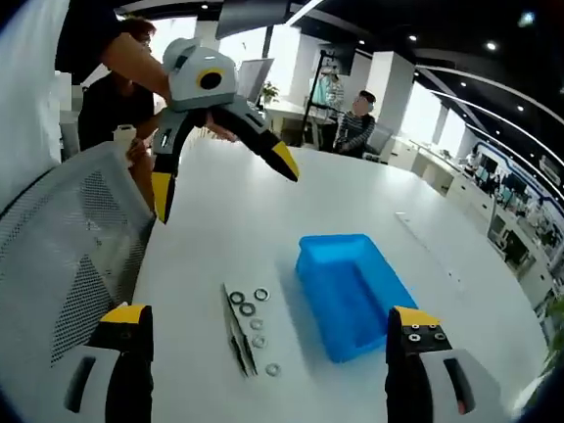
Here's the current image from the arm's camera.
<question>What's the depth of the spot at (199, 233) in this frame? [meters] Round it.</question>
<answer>0.31 meters</answer>
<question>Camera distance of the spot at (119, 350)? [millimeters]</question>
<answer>51 millimeters</answer>
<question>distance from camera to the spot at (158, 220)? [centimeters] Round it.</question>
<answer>31 centimeters</answer>
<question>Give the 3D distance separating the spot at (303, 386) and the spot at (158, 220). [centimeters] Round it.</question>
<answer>33 centimeters</answer>
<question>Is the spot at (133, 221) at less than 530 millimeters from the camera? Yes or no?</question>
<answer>Yes</answer>
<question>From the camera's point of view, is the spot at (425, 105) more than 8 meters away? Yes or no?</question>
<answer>No</answer>
